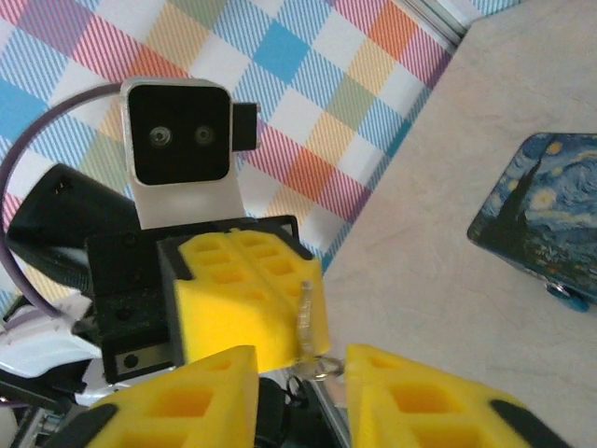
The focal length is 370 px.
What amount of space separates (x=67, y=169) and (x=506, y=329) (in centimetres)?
41.9

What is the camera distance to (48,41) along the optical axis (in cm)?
61.3

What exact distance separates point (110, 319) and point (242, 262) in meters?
0.068

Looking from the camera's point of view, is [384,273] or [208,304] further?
[384,273]

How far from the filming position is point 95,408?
0.063m

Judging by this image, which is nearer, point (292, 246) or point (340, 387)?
point (292, 246)

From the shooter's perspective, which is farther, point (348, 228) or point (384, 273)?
point (348, 228)

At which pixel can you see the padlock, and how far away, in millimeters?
[565,296], 320 millimeters

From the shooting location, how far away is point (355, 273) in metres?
0.675

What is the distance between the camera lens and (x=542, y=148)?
353 mm

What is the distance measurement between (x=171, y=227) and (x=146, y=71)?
61.6 centimetres

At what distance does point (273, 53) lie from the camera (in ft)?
2.356

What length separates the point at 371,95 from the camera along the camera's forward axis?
0.790 m

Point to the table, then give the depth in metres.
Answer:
[420, 281], 0.523 metres

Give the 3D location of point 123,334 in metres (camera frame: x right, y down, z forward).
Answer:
(-0.071, 0.046, 0.152)

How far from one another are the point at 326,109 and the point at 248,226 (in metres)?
0.663

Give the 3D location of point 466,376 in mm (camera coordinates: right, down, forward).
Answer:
(187, 164, 394)

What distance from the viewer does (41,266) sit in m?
0.226

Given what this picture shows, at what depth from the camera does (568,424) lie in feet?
0.981
